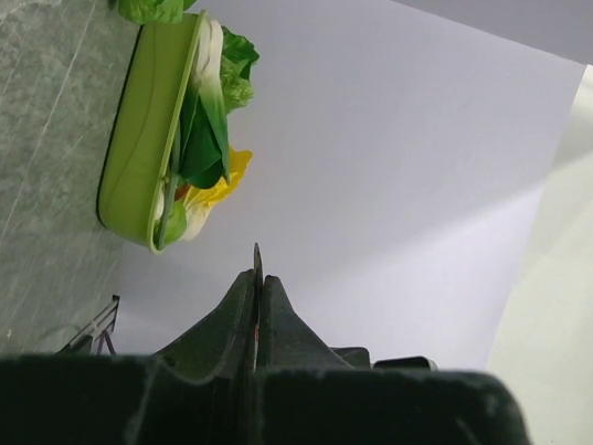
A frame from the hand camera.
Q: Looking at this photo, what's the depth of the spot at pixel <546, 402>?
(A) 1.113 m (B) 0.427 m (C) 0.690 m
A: (A)
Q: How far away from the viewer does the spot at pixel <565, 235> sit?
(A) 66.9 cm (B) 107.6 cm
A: (B)
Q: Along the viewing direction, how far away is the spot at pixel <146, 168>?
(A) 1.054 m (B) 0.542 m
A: (B)
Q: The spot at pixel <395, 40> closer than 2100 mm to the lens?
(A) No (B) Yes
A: (B)
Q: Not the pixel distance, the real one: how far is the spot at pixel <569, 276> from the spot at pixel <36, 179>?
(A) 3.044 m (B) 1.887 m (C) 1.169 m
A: (C)
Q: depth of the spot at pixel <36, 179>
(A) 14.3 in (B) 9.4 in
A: (A)
